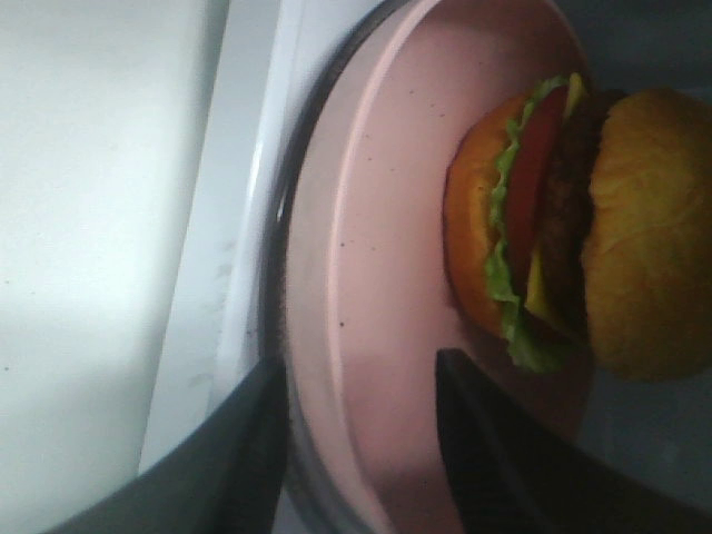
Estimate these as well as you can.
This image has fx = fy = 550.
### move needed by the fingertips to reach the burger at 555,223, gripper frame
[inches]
right by 2.6 inches, up by 0.5 inches, forward by 2.8 inches

